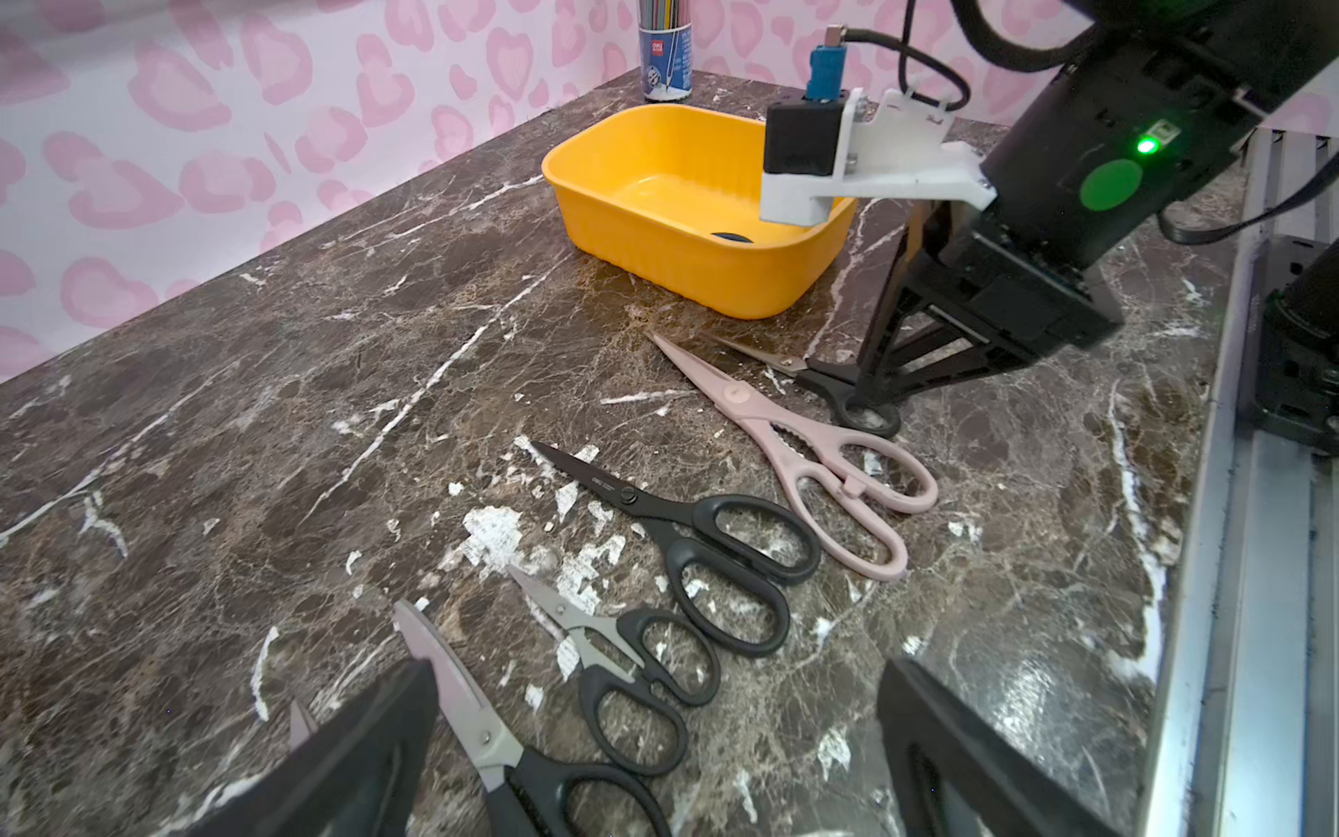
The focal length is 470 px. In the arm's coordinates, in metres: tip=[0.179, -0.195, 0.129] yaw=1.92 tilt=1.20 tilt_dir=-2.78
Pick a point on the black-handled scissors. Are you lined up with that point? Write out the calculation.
Black-handled scissors: pixel (513, 768)
Going straight down, the gripper lands at: (670, 770)
Error right in the picture ≈ -0.062 m
Error up in the picture ≈ 0.001 m
Picture right, in the arm's axes = (cos(yaw), sin(yaw)) = (cos(1.92), sin(1.92)) = (-0.342, 0.940)
Picture up, in the arm's axes = (-sin(yaw), cos(yaw)) = (-0.940, -0.342)
Move = error right * picture right + error up * picture up = -0.062 * (-0.342, 0.940) + 0.001 * (-0.940, -0.342) = (0.020, -0.059) m
Goal = tip + move = (0.179, -0.195) + (0.020, -0.059) = (0.199, -0.254) m
Length of the move = sqrt(0.020^2 + (-0.059)^2) = 0.062 m
Lined up (within 0.02 m)? 0.062 >= 0.02, so no
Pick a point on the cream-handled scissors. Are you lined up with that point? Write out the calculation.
Cream-handled scissors: pixel (736, 399)
Going straight down, the gripper lands at: (670, 770)
Error right in the picture ≈ 0.046 m
Error up in the picture ≈ 0.176 m
Picture right, in the arm's axes = (cos(yaw), sin(yaw)) = (cos(1.92), sin(1.92)) = (-0.342, 0.940)
Picture up, in the arm's axes = (-sin(yaw), cos(yaw)) = (-0.940, -0.342)
Move = error right * picture right + error up * picture up = 0.046 * (-0.342, 0.940) + 0.176 * (-0.940, -0.342) = (-0.181, -0.017) m
Goal = tip + move = (0.179, -0.195) + (-0.181, -0.017) = (-0.002, -0.212) m
Length of the move = sqrt((-0.181)^2 + (-0.017)^2) = 0.182 m
Lined up (within 0.02 m)? 0.182 >= 0.02, so no
